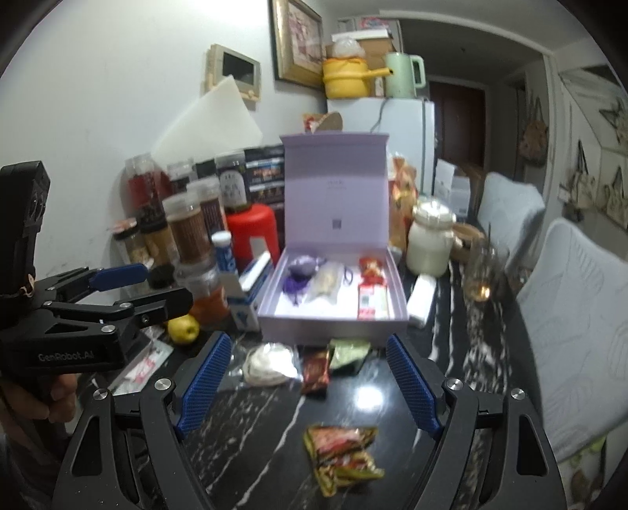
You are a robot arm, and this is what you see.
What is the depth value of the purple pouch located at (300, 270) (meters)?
0.473

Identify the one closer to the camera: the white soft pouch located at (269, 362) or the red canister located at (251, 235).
white soft pouch

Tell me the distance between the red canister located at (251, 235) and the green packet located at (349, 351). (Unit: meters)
0.259

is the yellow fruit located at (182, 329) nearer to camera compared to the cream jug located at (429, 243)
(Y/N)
Y

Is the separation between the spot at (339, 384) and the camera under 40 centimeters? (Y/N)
Y

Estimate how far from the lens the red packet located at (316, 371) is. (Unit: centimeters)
29.9

